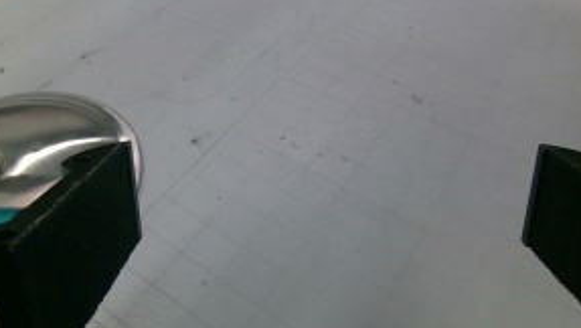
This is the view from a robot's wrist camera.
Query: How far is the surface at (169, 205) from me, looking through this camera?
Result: About 0.235 m.
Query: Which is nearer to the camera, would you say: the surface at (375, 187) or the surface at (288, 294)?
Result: The nearer one is the surface at (288, 294).
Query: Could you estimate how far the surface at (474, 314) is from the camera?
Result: Approximately 0.204 m.
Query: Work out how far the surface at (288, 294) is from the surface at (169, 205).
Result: I get 0.079 m.
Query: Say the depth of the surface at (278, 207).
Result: It's 0.237 m away.
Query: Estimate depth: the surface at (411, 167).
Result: Approximately 0.257 m.
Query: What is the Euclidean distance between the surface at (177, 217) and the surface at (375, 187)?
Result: roughly 0.109 m
